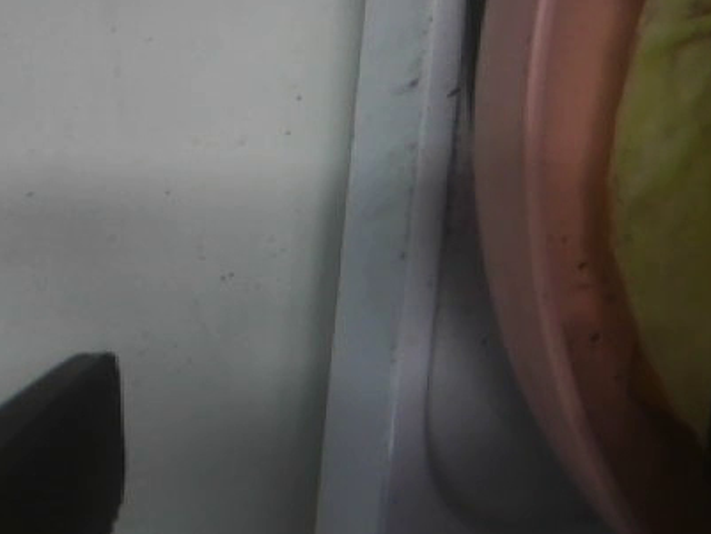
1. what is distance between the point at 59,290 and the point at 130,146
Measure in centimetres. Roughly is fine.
3 centimetres
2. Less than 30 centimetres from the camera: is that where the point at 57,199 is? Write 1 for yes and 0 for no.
1
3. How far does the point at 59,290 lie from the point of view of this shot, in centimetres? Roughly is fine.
19 centimetres
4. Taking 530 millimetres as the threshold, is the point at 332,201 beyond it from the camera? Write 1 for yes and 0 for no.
0
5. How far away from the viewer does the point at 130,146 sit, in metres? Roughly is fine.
0.19 metres
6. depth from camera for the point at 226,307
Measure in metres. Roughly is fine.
0.21 metres
